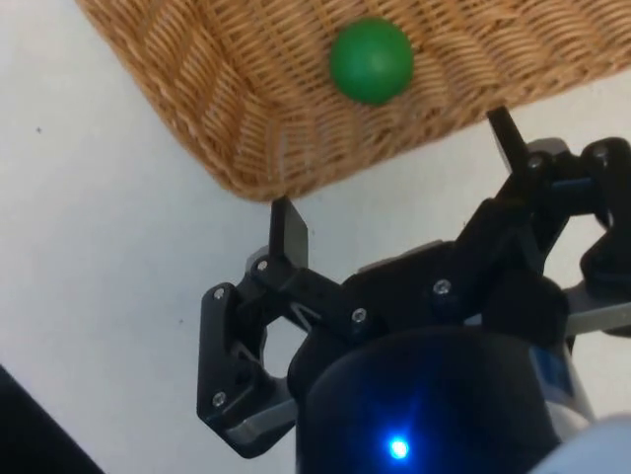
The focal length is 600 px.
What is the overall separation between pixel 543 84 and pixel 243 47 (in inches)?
6.23

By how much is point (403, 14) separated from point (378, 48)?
0.126 feet

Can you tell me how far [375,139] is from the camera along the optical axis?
1.053 feet

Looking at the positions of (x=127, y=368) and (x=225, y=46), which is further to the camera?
(x=127, y=368)

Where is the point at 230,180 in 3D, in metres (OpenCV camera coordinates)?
(-0.048, -0.038, 0.333)

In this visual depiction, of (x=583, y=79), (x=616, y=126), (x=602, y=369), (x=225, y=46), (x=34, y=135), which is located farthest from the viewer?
(x=602, y=369)

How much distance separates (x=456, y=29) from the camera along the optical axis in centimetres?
32.1

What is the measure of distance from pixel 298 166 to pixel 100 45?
0.450 ft

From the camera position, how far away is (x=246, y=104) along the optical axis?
0.345m

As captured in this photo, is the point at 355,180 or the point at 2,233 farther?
the point at 2,233

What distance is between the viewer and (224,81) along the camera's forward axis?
33.3 centimetres

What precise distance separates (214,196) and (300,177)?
98 mm

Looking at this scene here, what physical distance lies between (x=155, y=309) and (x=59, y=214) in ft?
0.345

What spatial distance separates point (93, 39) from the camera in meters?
0.352

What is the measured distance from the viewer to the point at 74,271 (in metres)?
0.465

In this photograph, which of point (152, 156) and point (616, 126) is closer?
point (616, 126)

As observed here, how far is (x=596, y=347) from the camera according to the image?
48.2 centimetres

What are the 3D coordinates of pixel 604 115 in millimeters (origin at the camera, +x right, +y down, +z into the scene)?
(172, -79, 363)

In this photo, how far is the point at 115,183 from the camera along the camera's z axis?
1.354ft

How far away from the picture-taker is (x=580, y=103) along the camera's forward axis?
14.14 inches

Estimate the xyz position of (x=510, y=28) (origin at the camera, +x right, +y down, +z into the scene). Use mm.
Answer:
(99, -112, 309)

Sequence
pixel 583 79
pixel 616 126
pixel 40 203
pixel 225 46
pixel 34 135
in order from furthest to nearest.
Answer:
pixel 40 203 > pixel 34 135 > pixel 616 126 > pixel 225 46 > pixel 583 79

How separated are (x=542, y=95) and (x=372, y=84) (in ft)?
0.275
